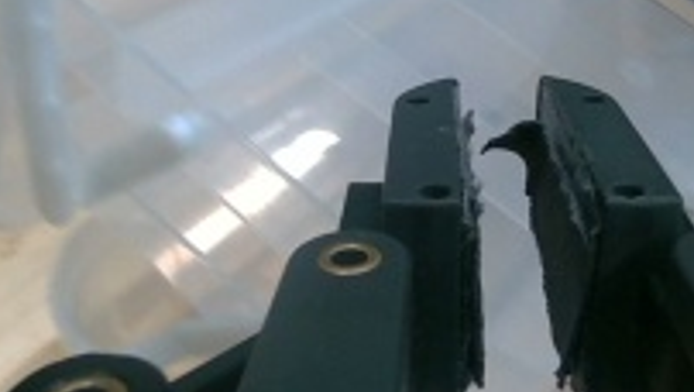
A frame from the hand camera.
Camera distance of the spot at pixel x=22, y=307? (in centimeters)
~33.1 cm.

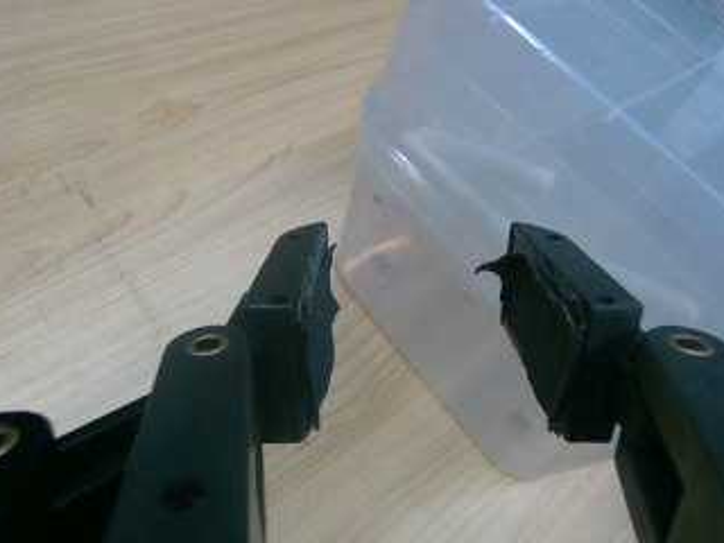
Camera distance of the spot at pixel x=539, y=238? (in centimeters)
~9.9 cm.

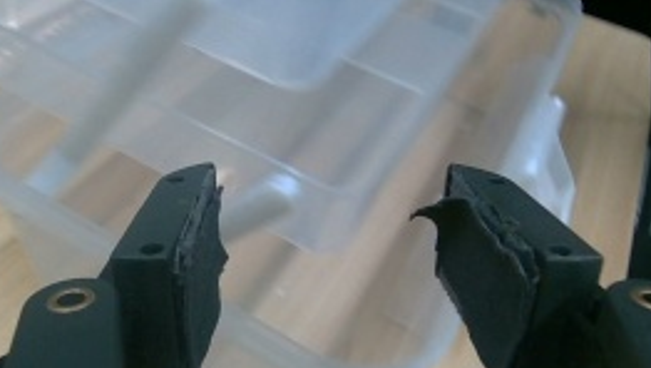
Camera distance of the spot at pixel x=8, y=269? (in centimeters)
~26.5 cm.

